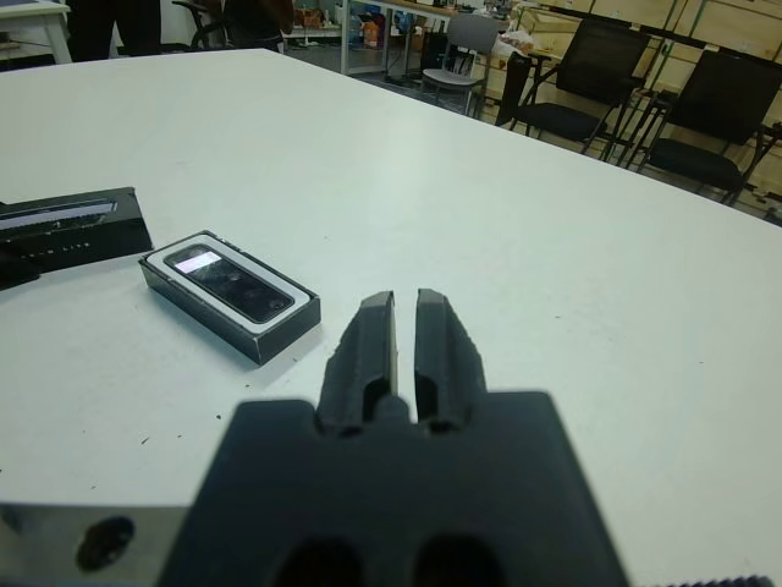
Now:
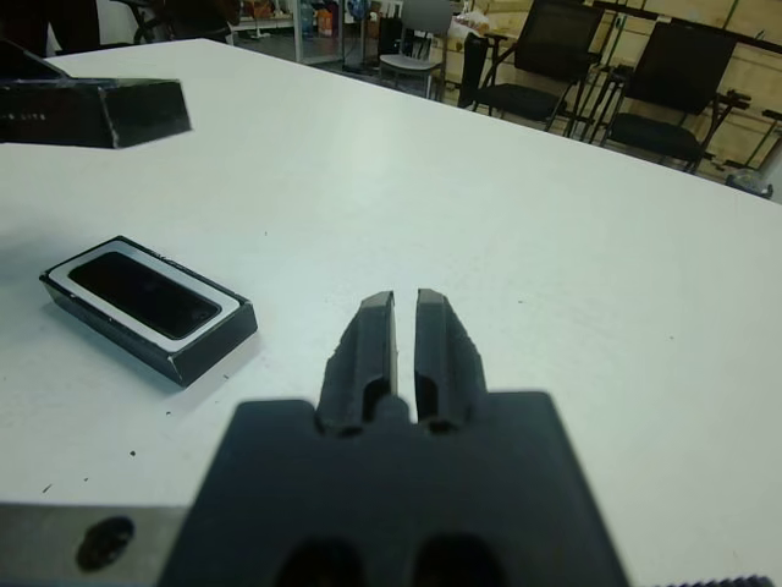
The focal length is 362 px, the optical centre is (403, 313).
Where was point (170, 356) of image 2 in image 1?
[255, 337]
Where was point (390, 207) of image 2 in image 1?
[437, 220]
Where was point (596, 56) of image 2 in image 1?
[640, 81]
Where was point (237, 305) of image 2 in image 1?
[308, 298]
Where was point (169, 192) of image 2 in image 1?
[240, 193]
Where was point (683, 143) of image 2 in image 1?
[724, 172]
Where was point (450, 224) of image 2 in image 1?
[492, 239]
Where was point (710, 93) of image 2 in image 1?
[755, 124]
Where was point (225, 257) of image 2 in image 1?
[291, 255]
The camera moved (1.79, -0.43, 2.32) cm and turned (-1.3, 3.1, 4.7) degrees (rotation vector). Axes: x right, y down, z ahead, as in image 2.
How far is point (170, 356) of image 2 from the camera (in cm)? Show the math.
Same point in image 1: (255, 337)
Lens distortion: small
Corrected for the turn = (255, 337) rotated by (1.3, -3.1, -4.7) degrees = (234, 342)
Shift in x = 234 - 170 = 64 px
Pixels from centre = 234 - 403 = -169 px
Depth = (focal length · move right - pixels from centre · move ahead) / shift = (362 · 1.79 - (-169) · 2.32) / 64 = (647.98 - (-392.08)) / 64 = 1040.06 / 64 = 16.3 cm
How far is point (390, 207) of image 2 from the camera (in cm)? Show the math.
Same point in image 1: (437, 220)
Lens distortion: small
Corrected for the turn = (437, 220) rotated by (1.3, -3.1, -4.7) degrees = (409, 210)
Shift in x = 409 - 390 = 19 px
Pixels from centre = 409 - 403 = 6 px
Depth = (focal length · move right - pixels from centre · move ahead) / shift = (362 · 1.79 - 6 · 2.32) / 19 = (647.98 - 13.92) / 19 = 634.06 / 19 = 33.4 cm
